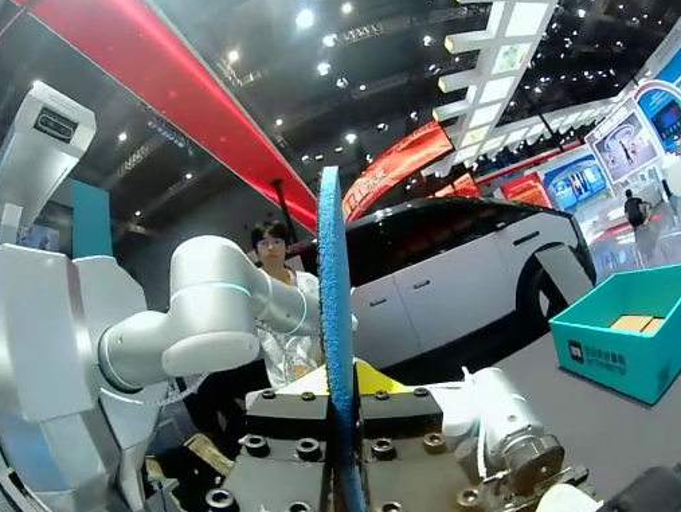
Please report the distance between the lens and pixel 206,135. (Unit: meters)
4.4
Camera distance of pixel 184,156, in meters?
4.9
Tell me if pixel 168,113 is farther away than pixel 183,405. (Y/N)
Y
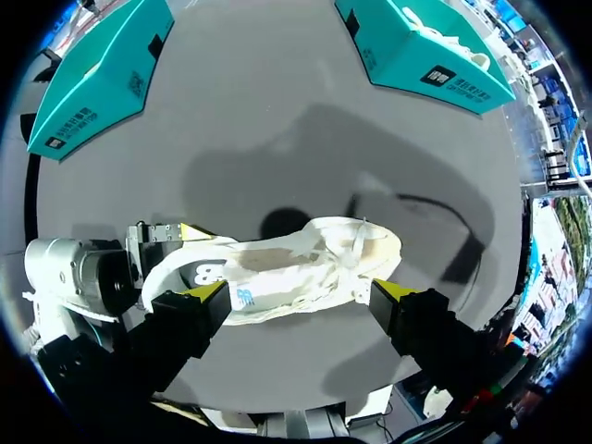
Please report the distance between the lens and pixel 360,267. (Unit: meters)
0.2
